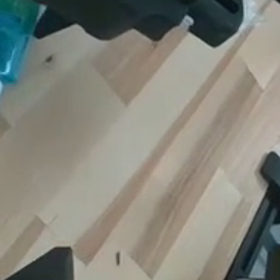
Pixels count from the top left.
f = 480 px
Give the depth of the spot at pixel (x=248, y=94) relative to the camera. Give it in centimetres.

41.6 centimetres

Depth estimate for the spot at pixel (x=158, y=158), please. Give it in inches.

13.0 inches

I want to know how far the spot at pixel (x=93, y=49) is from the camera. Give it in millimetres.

315 millimetres

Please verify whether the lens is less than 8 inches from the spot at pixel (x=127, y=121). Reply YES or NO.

NO

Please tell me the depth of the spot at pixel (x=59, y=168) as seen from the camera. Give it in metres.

0.277 metres

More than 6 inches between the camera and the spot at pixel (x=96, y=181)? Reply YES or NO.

YES

